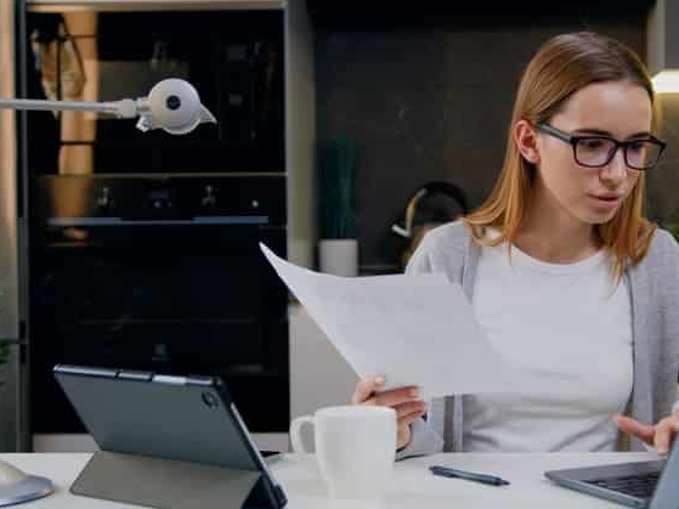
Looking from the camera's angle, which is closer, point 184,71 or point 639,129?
point 639,129

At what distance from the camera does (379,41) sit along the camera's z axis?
3.87 meters

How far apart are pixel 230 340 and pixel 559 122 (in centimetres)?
170

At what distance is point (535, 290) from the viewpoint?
6.55 ft

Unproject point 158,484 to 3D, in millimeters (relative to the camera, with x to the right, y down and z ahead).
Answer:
(-198, 252, 1373)

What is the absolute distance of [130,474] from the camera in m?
1.41

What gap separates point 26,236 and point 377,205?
1.07 metres

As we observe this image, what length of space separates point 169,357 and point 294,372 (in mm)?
377

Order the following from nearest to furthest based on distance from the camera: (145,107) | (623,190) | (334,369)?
(145,107), (623,190), (334,369)

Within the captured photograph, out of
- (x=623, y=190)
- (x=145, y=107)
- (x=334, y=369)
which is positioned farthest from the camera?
(x=334, y=369)

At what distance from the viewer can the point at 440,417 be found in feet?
6.29

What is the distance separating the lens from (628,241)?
79.6 inches

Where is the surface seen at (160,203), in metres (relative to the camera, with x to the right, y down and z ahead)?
(-0.49, -0.14, 3.43)

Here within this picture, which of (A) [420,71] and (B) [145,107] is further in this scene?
(A) [420,71]

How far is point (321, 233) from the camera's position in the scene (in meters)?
3.86

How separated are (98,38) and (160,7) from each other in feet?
0.64

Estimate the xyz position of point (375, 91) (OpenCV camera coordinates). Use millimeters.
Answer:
(115, -510, 3879)

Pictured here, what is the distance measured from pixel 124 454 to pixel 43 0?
2.26m

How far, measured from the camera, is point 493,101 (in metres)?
3.85

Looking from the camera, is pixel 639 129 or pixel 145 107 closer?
pixel 145 107

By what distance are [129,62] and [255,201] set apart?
520mm

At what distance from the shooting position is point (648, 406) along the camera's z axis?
6.35 feet

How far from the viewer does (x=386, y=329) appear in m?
1.47
